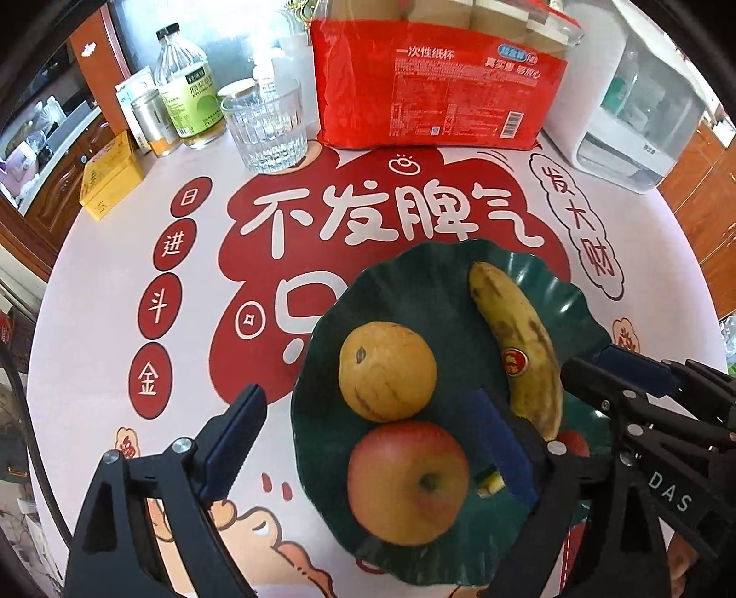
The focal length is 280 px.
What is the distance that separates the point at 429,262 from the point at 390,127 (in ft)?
0.534

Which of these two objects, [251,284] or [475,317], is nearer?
[475,317]

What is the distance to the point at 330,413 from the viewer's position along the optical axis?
0.152 meters

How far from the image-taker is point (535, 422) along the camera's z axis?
13.5cm

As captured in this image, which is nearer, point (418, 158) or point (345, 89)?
point (345, 89)

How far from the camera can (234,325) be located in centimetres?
19.5

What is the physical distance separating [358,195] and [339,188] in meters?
0.021

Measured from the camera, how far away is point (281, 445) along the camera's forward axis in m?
0.164

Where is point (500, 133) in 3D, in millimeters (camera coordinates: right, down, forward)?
(159, -211, 259)

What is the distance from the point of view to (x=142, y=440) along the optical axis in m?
0.156

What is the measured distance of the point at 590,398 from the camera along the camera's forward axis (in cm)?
9.8

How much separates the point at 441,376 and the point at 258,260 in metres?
0.166

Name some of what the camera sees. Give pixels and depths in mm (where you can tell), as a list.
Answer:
- green plate (414, 275): 187 mm
- pink-and-red printed tablecloth (115, 294)
- orange (388, 370): 131 mm

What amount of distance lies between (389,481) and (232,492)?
0.398ft

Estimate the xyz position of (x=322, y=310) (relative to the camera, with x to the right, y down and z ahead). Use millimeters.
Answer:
(-31, -1, 201)

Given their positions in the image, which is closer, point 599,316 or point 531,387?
point 531,387

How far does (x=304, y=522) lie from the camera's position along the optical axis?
143mm

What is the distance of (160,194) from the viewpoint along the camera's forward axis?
0.258 meters
